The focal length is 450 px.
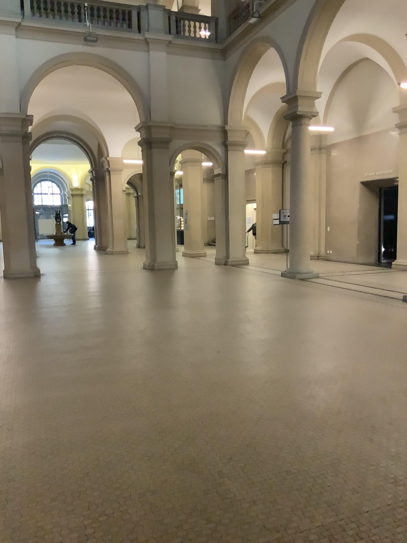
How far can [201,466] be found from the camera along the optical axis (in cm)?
285

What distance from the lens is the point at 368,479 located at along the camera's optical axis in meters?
2.68

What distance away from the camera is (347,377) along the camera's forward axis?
4328 mm

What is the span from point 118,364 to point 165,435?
1.66 m

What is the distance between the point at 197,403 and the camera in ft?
12.6

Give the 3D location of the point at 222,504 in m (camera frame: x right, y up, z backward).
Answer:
(0.11, -1.31, -2.47)

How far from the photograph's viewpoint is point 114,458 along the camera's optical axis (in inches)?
117

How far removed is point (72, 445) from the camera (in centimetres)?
315

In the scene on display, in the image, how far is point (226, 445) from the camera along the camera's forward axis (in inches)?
122

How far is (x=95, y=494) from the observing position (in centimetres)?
259

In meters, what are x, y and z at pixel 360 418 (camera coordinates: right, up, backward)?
(1.22, -1.18, -3.48)

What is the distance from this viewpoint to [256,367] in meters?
4.71

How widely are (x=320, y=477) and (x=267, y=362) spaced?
2.14 m

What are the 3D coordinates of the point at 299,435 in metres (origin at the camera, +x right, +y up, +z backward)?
(0.69, -1.22, -3.24)
